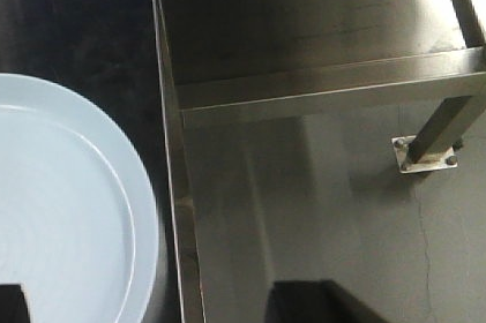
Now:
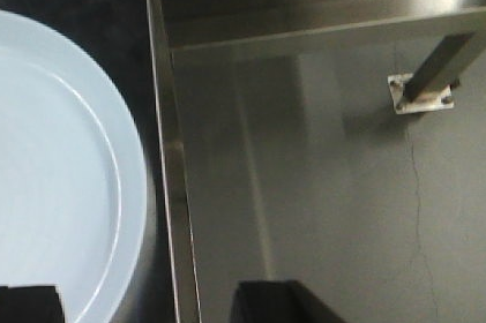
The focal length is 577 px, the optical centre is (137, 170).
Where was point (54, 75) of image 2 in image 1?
[76, 133]
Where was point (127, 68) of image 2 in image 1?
[141, 127]
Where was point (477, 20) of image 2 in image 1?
[473, 83]
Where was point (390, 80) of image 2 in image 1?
[394, 141]
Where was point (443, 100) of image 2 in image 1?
[447, 161]
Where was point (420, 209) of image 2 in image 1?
[430, 268]
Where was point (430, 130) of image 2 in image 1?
[435, 190]
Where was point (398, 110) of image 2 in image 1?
[403, 170]
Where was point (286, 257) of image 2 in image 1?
hidden
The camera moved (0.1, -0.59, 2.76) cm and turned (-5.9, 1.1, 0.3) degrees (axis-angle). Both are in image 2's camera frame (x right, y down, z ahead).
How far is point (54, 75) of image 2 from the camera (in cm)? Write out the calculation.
Match in image 1: (76, 133)
Lens distortion: small
Corrected for the turn = (76, 133) rotated by (5.9, -1.1, -0.3) degrees = (64, 73)
Parallax in x = 64 − 54 = 10 px
Pixels from centre = 64 − 137 = -73 px
Depth = (focal length × move right − pixels from centre × move ahead) ÷ parallax = (577 × 0.1 − (-73) × 2.76) ÷ 10 = (57.7 − (-201.48)) ÷ 10 = 259.18 ÷ 10 = 25.9 cm
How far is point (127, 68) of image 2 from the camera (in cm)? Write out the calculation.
Match in image 1: (141, 127)
Lens distortion: small
Corrected for the turn = (141, 127) rotated by (5.9, -1.1, -0.3) degrees = (130, 67)
Parallax in x = 130 − 127 = 3 px, too small to triangulate
Depth ≈ 26.8 cm
